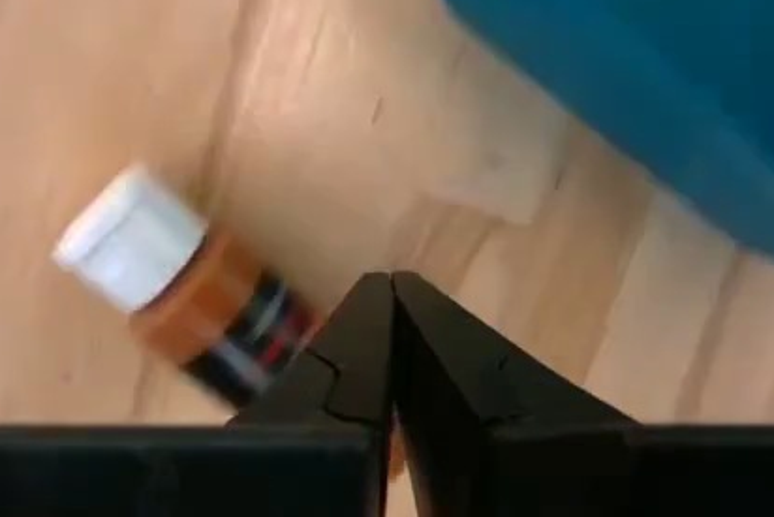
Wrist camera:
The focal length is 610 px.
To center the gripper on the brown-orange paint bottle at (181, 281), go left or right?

Left

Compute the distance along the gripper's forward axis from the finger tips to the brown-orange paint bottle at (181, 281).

25 mm

